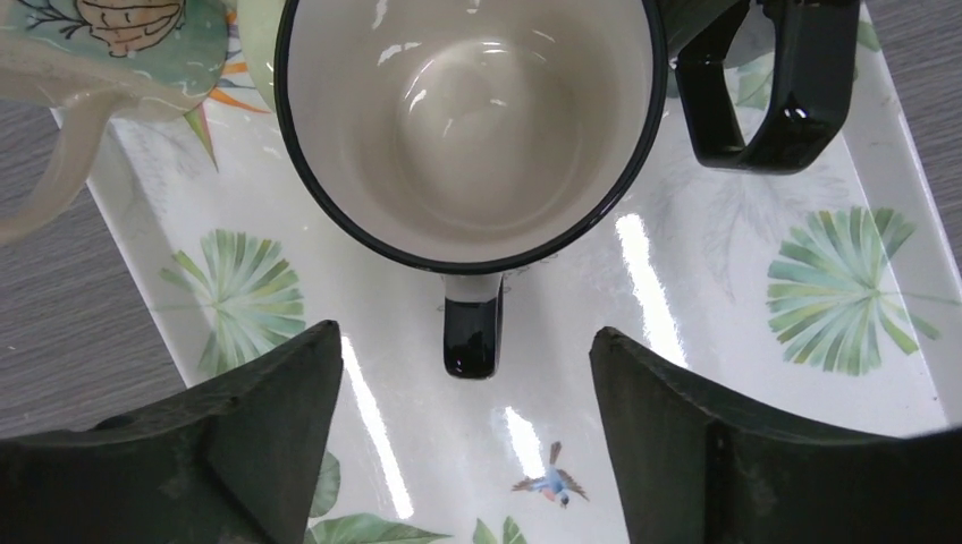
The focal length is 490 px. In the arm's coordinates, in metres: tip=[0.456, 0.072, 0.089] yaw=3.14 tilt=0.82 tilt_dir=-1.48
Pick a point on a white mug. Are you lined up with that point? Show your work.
White mug: at (101, 57)
Where the gripper would land if it went straight down: (465, 337)
Gap right in the picture ≈ -0.116 m
Gap up in the picture ≈ 0.089 m
Picture right, in the arm's axes = (cos(yaw), sin(yaw)) = (cos(3.14), sin(3.14)) = (-1.000, 0.002)
Picture up, in the arm's axes = (-sin(yaw), cos(yaw)) = (-0.002, -1.000)
Move = gap right · picture right + gap up · picture up = -0.116 · (-1.000, 0.002) + 0.089 · (-0.002, -1.000) = (0.116, -0.089) m
New position = tip + move = (0.456, 0.072) + (0.116, -0.089) = (0.572, -0.017) m
Distance to move = √(0.116² + (-0.089)²) = 0.146 m
Lined up (within 0.02 m)? 0.146 ≥ 0.02, so no
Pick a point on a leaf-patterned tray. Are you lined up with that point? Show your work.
Leaf-patterned tray: at (779, 278)
Where the gripper would land if it went straight down: (465, 337)
Gap right in the picture ≈ 0.124 m
Gap up in the picture ≈ 0.015 m
Picture right, in the arm's axes = (cos(yaw), sin(yaw)) = (cos(3.14), sin(3.14)) = (-1.000, 0.002)
Picture up, in the arm's axes = (-sin(yaw), cos(yaw)) = (-0.002, -1.000)
Move = gap right · picture right + gap up · picture up = 0.124 · (-1.000, 0.002) + 0.015 · (-0.002, -1.000) = (-0.124, -0.015) m
New position = tip + move = (0.456, 0.072) + (-0.124, -0.015) = (0.332, 0.057) m
Distance to move = √((-0.124)² + (-0.015)²) = 0.125 m
Lined up (within 0.02 m)? 0.125 ≥ 0.02, so no
